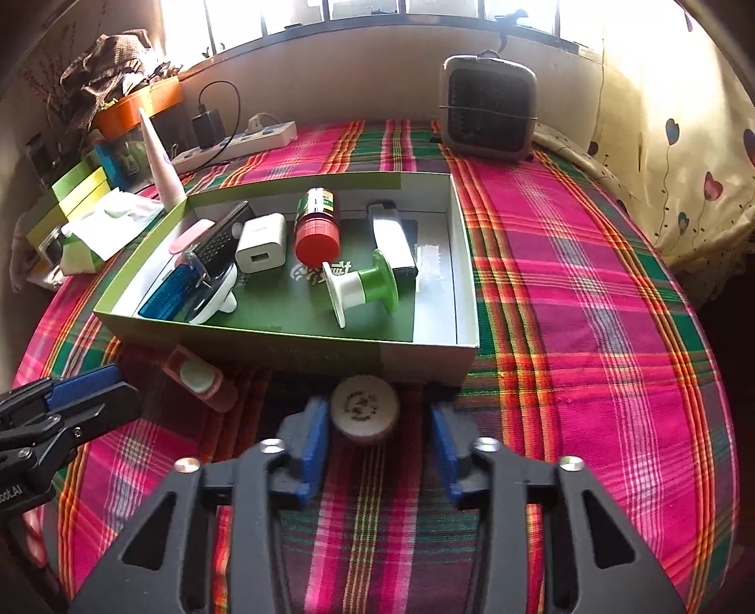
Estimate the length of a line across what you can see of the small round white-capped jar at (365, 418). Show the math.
True size ≈ 2.9 cm
Edges: (365, 374), (365, 444)
Apparent size = 444 - 374 = 70 px
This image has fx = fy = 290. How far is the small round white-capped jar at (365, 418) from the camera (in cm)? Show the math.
Distance = focal length · true size / apparent size = 290 · 2.9 / 70 = 12.0 cm
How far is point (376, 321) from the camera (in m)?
0.156
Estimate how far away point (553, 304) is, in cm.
15.6
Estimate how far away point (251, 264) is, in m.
0.182
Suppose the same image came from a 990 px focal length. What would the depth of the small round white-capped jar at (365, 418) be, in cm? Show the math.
Distance = focal length · true size / apparent size = 990 · 2.9 / 70 = 41.0 cm
